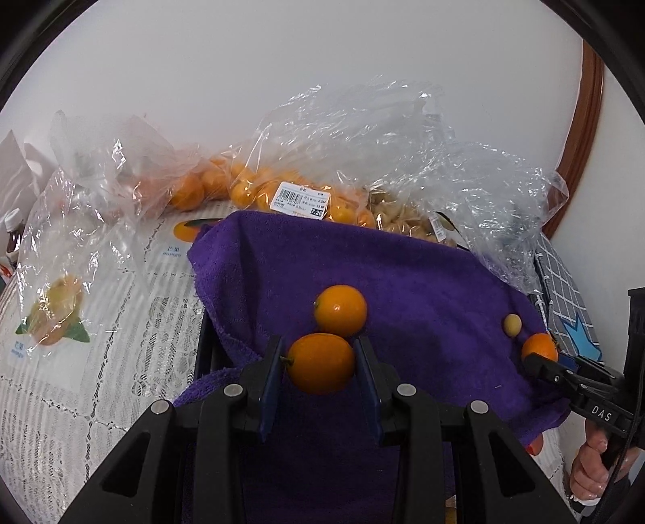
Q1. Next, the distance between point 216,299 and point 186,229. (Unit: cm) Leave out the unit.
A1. 12.6

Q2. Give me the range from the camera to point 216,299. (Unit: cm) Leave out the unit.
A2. 12.2

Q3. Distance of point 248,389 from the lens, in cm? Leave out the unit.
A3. 7.4

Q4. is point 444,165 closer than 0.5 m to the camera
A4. yes

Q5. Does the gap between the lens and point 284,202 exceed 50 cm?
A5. no

